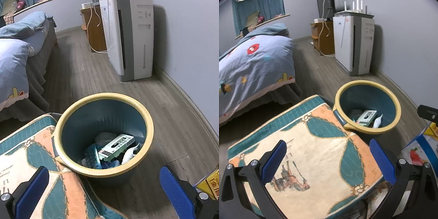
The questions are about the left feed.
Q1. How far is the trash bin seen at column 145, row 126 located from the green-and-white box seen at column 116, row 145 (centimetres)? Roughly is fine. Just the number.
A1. 15

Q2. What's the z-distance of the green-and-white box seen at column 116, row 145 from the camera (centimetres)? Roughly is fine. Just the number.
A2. 47

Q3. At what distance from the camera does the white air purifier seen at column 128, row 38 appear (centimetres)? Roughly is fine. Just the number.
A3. 65

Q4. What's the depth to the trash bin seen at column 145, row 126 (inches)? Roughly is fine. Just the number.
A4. 14

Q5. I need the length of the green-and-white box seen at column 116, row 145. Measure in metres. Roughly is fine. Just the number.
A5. 0.14

